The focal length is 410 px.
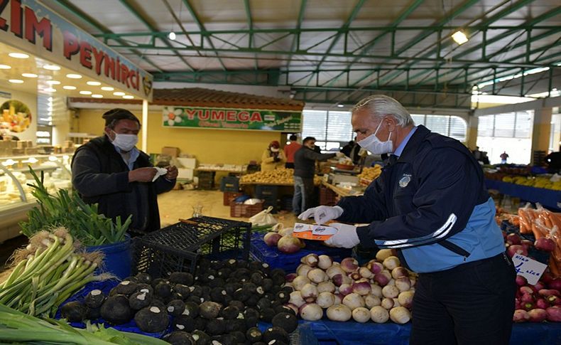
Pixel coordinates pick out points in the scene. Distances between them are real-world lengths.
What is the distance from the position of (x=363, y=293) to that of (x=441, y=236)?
44.0 inches

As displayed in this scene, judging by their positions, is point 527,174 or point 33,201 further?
point 527,174

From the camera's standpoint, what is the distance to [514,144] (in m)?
26.0

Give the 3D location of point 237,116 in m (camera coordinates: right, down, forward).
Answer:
(-1.41, -1.85, 13.53)

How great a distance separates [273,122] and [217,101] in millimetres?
2068

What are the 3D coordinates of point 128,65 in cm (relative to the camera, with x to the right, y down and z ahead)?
(-308, -218, 835)

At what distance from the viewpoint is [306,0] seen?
10203mm

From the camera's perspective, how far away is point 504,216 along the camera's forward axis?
15.9 ft

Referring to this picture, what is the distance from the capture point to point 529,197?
923cm

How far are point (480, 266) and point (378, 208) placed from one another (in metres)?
0.77

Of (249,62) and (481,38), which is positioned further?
(249,62)

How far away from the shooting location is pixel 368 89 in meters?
19.7

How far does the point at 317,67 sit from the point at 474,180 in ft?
58.3

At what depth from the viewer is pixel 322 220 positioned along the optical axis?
2707 mm

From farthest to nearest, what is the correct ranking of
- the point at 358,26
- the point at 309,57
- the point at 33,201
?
the point at 309,57
the point at 358,26
the point at 33,201

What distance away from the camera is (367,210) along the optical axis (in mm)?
2732

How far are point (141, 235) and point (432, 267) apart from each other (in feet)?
7.01

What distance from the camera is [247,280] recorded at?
2.52m

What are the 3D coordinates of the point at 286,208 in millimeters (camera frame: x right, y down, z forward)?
(166, 997, 11328)

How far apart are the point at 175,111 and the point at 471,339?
504 inches

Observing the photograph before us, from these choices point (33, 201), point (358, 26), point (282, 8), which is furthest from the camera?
point (358, 26)

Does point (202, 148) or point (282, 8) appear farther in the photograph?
point (202, 148)

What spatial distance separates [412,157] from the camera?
217 centimetres
